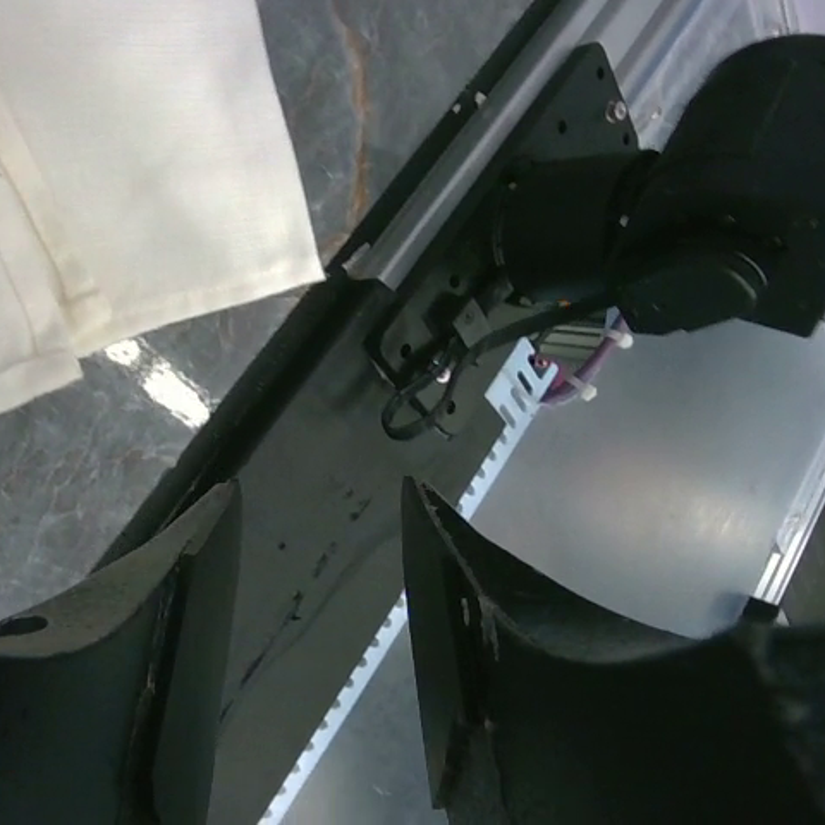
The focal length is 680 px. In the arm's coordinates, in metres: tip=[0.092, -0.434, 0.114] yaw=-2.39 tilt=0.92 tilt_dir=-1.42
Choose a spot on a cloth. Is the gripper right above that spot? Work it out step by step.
Cloth: at (18, 184)
Where the gripper would land: (144, 430)
Error right in the image ~ -0.037 m
Error up in the image ~ 0.076 m
Image right, in the arm's axes = (cos(yaw), sin(yaw)) = (cos(-2.39), sin(-2.39)) = (-0.731, -0.683)
Image up, in the arm's axes = (-sin(yaw), cos(yaw)) = (0.683, -0.731)
Move = error right * image right + error up * image up = -0.037 * (-0.731, -0.683) + 0.076 * (0.683, -0.731) = (0.079, -0.030) m
New position = tip + move = (0.092, -0.434) + (0.079, -0.030) = (0.171, -0.464) m
Distance to move = sqrt(0.079**2 + (-0.030)**2) = 0.085 m
Lined up (within 0.02 m)? 0.085 >= 0.02, so no
